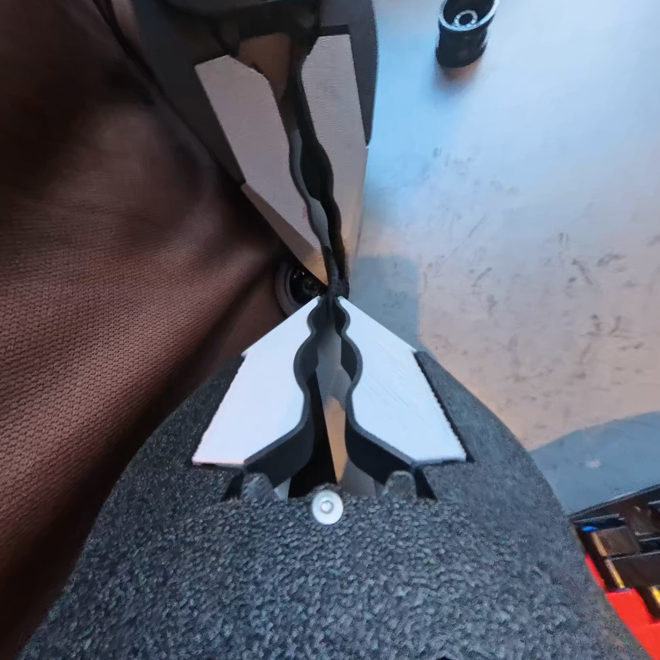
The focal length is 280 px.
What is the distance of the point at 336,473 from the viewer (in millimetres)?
159

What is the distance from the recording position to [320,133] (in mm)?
122

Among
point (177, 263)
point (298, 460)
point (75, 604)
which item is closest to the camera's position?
point (75, 604)

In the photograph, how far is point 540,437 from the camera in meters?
0.137

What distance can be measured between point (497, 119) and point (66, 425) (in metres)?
0.246

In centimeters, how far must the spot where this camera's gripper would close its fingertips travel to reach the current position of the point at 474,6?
19.3

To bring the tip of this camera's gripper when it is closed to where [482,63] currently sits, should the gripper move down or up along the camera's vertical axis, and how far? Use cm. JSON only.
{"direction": "up", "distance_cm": 14.9}

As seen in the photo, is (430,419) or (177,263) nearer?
(430,419)

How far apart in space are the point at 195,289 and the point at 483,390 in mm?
153

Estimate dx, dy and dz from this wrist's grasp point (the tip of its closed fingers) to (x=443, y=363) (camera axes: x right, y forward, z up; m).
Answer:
(0.063, 0.000, -0.033)

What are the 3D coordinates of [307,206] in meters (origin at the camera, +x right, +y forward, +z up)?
(-0.011, 0.132, 0.059)

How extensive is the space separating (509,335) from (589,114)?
12.9 cm

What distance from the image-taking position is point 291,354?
0.316ft

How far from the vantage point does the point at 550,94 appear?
0.157m

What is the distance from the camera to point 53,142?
0.105 m

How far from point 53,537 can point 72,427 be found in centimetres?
2.9

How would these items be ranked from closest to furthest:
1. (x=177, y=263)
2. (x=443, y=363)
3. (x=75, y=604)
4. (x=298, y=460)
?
(x=75, y=604) < (x=298, y=460) < (x=177, y=263) < (x=443, y=363)

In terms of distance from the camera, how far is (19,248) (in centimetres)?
9.1

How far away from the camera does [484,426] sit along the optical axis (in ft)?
0.236

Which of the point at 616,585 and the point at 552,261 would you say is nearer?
the point at 616,585

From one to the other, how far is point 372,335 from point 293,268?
0.076 meters

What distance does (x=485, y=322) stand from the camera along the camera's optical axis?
151 millimetres

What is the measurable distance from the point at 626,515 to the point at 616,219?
0.136m

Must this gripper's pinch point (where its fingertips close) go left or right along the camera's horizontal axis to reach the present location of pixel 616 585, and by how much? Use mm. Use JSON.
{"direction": "right", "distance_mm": 92}

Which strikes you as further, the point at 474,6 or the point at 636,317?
the point at 474,6

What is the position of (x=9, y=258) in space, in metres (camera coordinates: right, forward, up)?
(-0.102, 0.088, 0.023)

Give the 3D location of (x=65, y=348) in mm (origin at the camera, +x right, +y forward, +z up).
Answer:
(-84, 87, -6)
